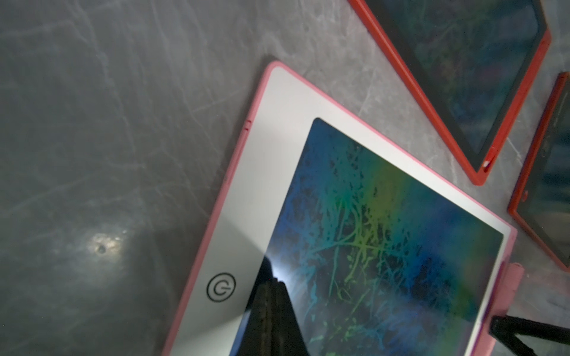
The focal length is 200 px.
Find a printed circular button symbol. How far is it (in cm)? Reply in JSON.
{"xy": [220, 289], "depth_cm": 8.6}
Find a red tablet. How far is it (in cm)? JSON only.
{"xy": [466, 51], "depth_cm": 12.6}
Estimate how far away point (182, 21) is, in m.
0.072
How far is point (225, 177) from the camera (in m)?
0.083
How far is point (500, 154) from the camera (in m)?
0.158
